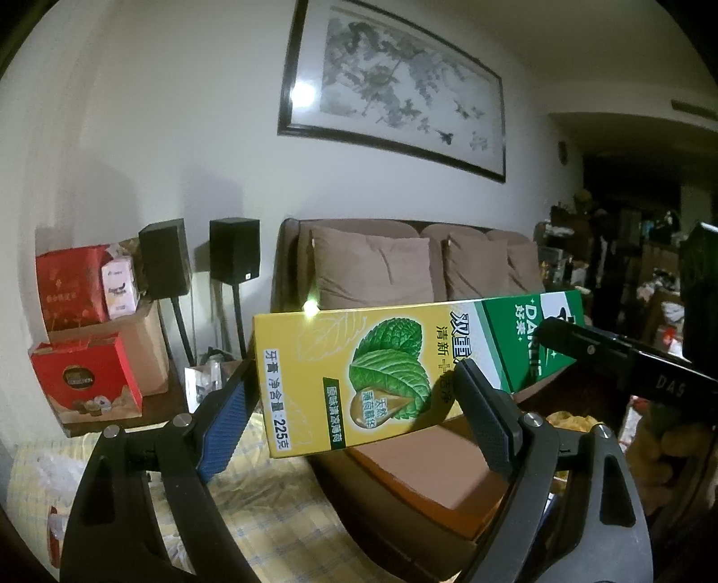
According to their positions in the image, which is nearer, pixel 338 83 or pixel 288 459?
pixel 288 459

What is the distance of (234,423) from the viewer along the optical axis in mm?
83

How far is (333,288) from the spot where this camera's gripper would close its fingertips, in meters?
0.860

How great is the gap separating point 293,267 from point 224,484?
0.923 meters

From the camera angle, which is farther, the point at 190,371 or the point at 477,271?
the point at 477,271

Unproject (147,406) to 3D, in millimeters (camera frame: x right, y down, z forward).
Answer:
(-625, 354, 598)

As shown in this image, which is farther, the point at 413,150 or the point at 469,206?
the point at 469,206

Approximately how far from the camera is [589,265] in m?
2.226

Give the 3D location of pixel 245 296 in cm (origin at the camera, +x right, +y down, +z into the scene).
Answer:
(-48.3, 3.4, 114.2)

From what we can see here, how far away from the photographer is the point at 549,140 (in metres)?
2.176

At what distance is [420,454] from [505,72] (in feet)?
9.268

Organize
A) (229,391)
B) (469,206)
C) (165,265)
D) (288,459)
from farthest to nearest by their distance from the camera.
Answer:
(469,206), (165,265), (288,459), (229,391)

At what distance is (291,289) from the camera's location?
114.8cm

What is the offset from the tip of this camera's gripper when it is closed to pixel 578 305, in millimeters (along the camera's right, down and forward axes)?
(171, -22, 32)

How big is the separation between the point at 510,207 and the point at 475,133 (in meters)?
0.713

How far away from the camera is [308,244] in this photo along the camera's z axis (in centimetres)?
103.8

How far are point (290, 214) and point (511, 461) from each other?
1203mm

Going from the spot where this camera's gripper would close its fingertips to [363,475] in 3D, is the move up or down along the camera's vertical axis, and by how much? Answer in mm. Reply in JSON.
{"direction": "down", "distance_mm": 197}

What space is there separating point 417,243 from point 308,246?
1.636 ft

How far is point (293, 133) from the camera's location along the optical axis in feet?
3.443

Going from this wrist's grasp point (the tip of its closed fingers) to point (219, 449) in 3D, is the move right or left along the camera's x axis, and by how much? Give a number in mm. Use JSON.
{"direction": "left", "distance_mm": 44}

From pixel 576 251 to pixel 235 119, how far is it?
10.062 feet

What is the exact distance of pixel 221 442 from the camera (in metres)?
0.072

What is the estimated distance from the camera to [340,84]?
1.070 m

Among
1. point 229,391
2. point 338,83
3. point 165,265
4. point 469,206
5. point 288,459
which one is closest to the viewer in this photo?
point 229,391

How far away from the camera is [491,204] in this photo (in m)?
1.807

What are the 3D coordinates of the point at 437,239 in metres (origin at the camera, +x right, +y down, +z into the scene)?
(0.403, -0.248, 1.329)
